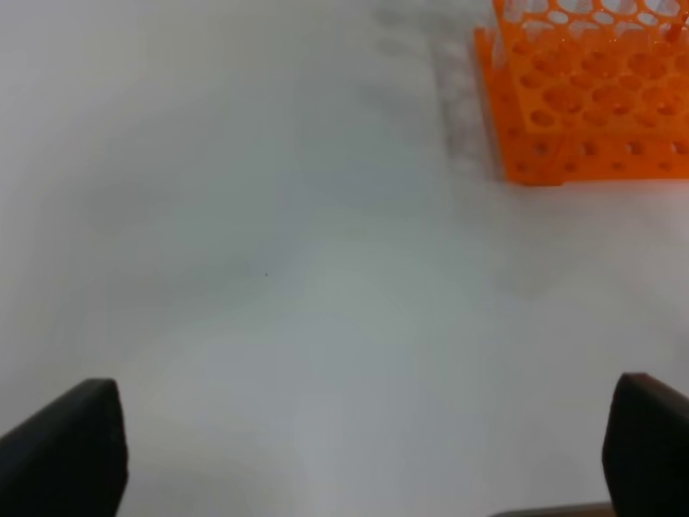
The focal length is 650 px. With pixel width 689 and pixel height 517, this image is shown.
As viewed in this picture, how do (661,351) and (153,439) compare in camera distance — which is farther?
(661,351)

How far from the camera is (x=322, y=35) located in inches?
20.43

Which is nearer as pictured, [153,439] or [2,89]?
[153,439]

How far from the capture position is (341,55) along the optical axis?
0.51 m

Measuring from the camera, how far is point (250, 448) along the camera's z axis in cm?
33.1

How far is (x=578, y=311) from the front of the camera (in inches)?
15.63

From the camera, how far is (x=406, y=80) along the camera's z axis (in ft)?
1.63

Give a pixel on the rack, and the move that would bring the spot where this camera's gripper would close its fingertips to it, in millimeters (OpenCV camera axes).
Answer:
[581, 108], offset (146, -129, 300)

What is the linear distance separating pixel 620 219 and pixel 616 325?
84 mm

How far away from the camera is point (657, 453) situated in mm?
98

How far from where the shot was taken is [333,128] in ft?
1.52

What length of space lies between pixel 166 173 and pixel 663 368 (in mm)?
326

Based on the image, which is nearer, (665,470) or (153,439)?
(665,470)

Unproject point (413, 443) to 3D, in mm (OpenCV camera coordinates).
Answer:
(33, 95, 341)

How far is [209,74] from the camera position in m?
0.48

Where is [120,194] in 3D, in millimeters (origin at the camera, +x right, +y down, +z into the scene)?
(-145, -42, 413)

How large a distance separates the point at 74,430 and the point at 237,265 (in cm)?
29.4

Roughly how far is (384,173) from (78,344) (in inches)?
8.60
